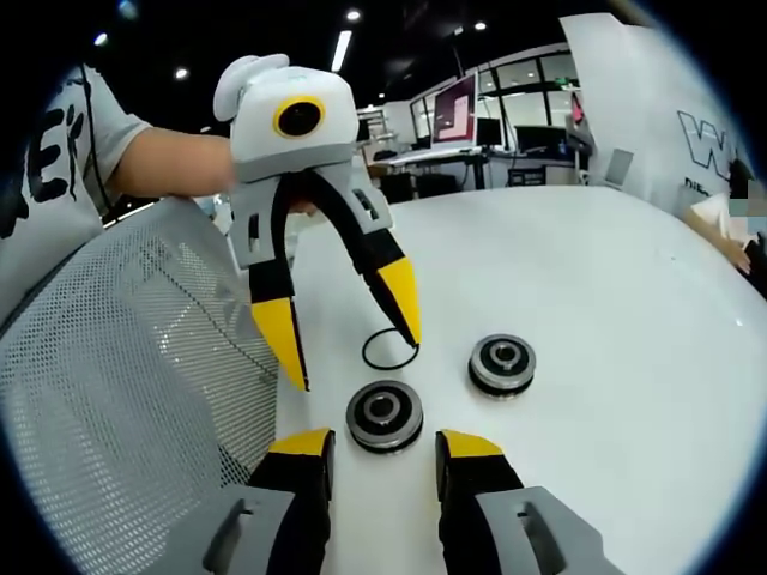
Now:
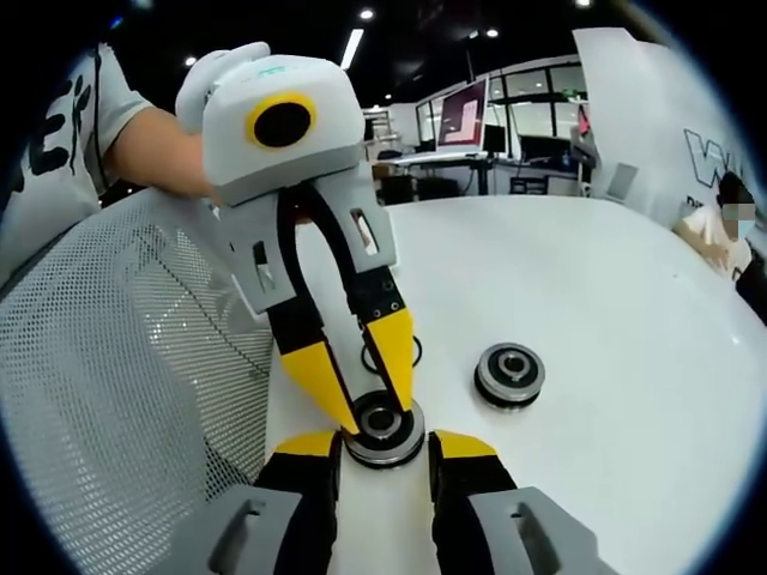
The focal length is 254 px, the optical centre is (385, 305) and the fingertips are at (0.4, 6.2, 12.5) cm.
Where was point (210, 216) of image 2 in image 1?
[212, 228]
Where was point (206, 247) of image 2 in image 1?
[211, 257]
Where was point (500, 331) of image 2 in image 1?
[493, 322]
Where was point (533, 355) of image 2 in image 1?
[524, 344]
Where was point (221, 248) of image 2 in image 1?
[225, 257]
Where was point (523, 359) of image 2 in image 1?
[514, 349]
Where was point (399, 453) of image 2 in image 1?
[399, 437]
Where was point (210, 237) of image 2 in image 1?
[215, 249]
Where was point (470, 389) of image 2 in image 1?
[464, 380]
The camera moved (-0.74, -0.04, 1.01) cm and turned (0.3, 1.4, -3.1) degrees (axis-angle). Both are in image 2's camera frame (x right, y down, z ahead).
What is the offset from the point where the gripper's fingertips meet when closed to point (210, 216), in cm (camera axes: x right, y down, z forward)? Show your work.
In image 1: (212, 228)
Lens distortion: too large to triangulate
Estimated depth ≈ 21.5 cm
Right of the camera ≈ -19.0 cm
Down from the camera ≈ -9.7 cm
Offset = (right, down, depth) − fingertips = (-19.0, -9.7, 21.5) − (0.4, 6.2, 12.5) = (-19.4, -15.9, 9.0) cm
Between the fingers? no
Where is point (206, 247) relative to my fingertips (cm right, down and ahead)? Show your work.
In image 1: (211, 257)
Lens distortion: too large to triangulate
Estimated depth ≈ 20.3 cm
Right of the camera ≈ -17.8 cm
Down from the camera ≈ -5.9 cm
Offset = (right, down, depth) − fingertips = (-17.8, -5.9, 20.3) − (0.4, 6.2, 12.5) = (-18.2, -12.1, 7.8) cm
Between the fingers? no
